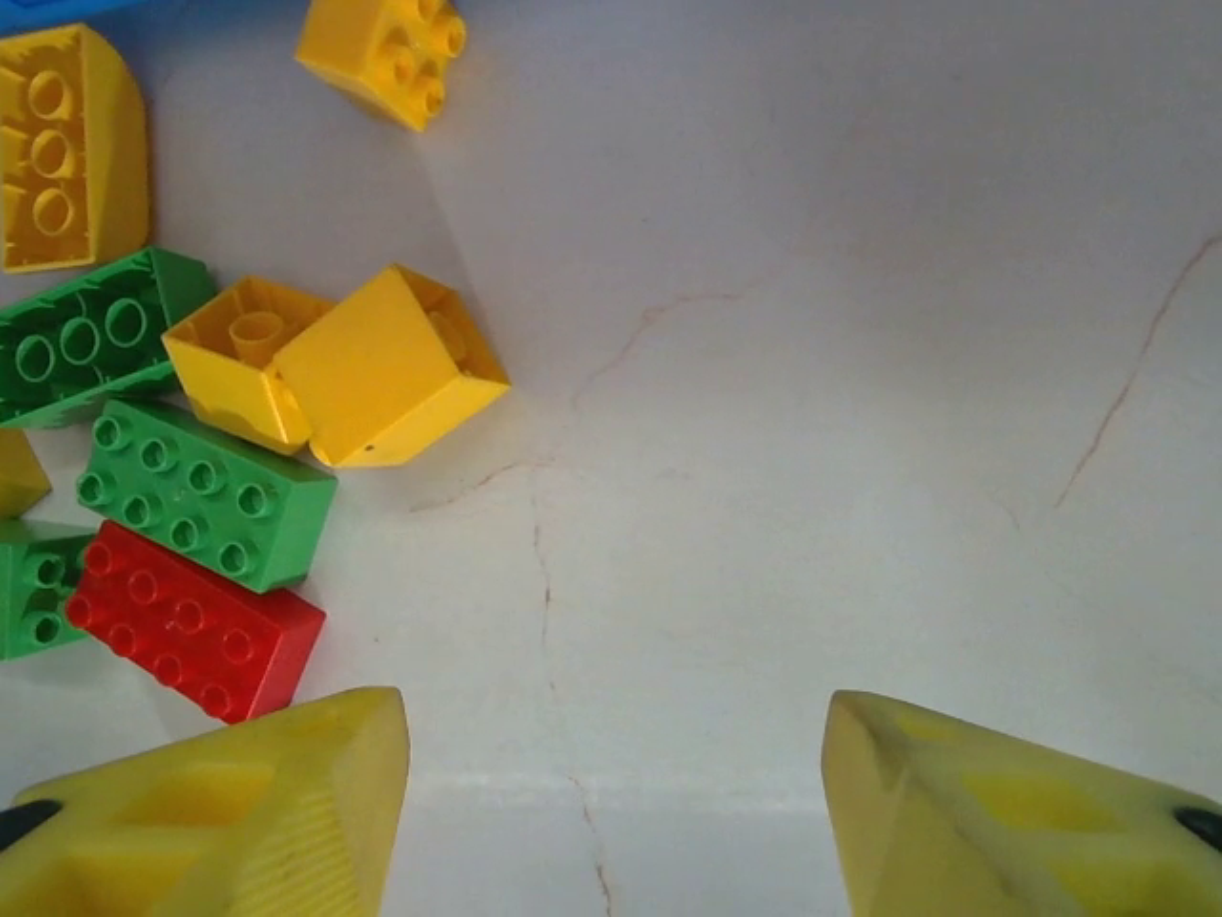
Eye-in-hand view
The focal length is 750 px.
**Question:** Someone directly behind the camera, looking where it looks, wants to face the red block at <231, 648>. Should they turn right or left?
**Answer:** Left.

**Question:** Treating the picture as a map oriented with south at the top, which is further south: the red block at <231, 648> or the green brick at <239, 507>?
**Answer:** The green brick.

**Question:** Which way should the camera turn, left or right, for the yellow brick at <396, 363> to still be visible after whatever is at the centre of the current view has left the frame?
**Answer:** Left.

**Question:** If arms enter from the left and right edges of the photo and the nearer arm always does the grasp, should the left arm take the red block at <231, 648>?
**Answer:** Yes.

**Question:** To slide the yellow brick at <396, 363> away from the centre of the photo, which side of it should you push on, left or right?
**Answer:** Right.

